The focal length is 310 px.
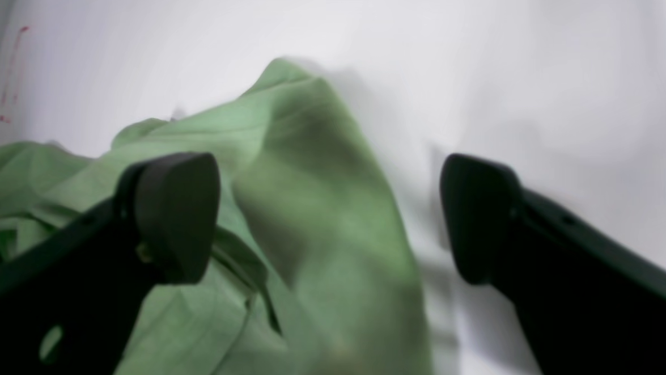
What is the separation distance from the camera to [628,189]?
0.364ft

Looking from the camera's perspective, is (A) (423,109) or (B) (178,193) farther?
(A) (423,109)

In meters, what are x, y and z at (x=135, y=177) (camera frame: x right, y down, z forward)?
(-0.043, -0.002, 0.066)

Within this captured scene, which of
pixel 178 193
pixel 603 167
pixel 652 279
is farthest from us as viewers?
pixel 603 167

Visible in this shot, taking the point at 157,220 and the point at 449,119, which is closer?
the point at 157,220

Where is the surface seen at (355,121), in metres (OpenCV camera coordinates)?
(0.012, -0.034, 0.161)

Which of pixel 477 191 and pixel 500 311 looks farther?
pixel 500 311

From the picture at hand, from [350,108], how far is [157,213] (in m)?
0.118

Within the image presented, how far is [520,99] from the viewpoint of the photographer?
13.0 centimetres

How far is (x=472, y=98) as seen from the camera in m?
0.138

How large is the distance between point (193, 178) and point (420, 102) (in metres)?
0.110

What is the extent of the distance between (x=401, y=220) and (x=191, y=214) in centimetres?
9.6

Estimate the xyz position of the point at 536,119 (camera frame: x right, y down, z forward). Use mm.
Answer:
(82, -27, 126)

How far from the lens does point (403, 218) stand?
0.146 metres

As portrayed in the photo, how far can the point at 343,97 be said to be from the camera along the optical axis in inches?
6.56

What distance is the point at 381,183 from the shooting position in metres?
0.150

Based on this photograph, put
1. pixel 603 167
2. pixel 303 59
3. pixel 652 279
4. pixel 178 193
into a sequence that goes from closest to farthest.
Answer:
pixel 652 279, pixel 178 193, pixel 603 167, pixel 303 59

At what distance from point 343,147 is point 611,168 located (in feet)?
0.348

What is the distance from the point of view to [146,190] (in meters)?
0.065

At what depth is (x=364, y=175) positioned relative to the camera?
152 millimetres

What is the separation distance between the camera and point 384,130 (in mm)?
155

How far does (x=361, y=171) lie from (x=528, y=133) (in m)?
0.072
